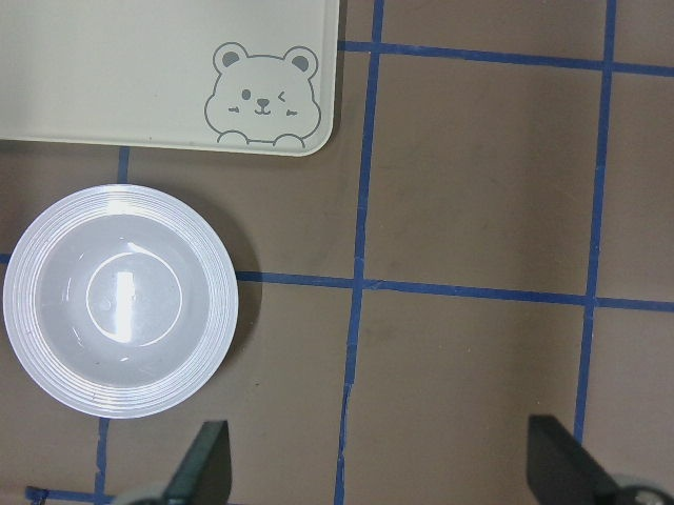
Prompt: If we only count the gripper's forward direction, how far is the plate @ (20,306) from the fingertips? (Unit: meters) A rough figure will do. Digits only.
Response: 0.30

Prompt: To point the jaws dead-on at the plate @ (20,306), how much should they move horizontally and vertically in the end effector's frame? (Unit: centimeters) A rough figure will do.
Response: left 32, then down 3

